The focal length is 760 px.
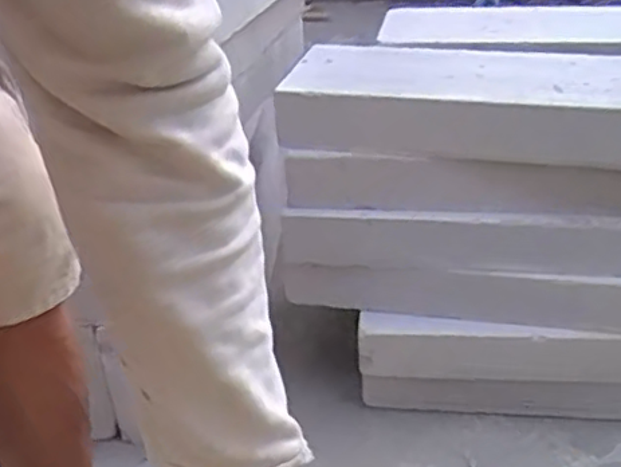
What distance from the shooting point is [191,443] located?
0.40m

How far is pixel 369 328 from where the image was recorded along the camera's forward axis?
3.333 ft

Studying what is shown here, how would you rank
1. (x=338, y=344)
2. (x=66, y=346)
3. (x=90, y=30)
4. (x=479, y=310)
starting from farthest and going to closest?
1. (x=338, y=344)
2. (x=479, y=310)
3. (x=66, y=346)
4. (x=90, y=30)

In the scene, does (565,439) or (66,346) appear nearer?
(66,346)

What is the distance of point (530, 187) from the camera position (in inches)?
36.65

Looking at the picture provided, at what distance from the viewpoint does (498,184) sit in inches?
37.34

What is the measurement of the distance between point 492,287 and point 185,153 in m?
0.68

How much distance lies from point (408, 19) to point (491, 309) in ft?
1.48

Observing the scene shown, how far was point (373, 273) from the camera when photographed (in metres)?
1.02

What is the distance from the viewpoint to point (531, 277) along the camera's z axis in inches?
37.32

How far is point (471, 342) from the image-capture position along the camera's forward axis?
0.99m

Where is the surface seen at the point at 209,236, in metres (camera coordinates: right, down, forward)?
(-0.049, 0.002, 0.375)

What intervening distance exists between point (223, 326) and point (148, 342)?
1.56 inches

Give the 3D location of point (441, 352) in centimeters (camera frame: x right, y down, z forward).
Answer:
(17.4, 15.7, 99.4)

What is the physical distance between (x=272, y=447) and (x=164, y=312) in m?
0.10

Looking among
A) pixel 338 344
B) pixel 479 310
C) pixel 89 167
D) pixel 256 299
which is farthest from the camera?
pixel 338 344

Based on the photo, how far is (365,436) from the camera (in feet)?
3.42

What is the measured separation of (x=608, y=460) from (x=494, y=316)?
0.847 ft

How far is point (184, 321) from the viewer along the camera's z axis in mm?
374

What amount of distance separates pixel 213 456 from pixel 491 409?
2.389 feet

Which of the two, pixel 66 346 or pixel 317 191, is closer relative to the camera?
pixel 66 346

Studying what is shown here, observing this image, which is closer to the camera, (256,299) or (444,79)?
(256,299)

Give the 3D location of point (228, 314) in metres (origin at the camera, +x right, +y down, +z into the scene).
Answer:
(-0.041, 0.041, 0.388)
